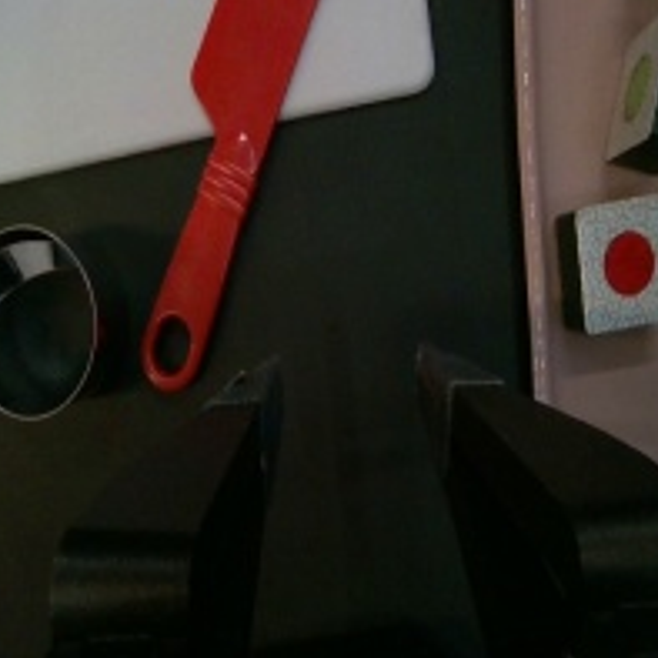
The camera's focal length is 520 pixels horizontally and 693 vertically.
The sushi at (622, 258) is at a depth of 0.194 m.
From where the picture was taken, the spot at (649, 58) is about 0.189 m away.
The picture puts the pink tray at (562, 145) at a depth of 0.215 m.
The picture puts the spot at (282, 278) at a depth of 0.222 m.
The real-world distance between the sushi at (622, 258) and the spot at (362, 355) is approximately 0.103 m.
Going straight from the pink tray at (562, 145) to the spot at (632, 649) covers 0.180 m.
The spot at (362, 355) is at a depth of 0.222 m.
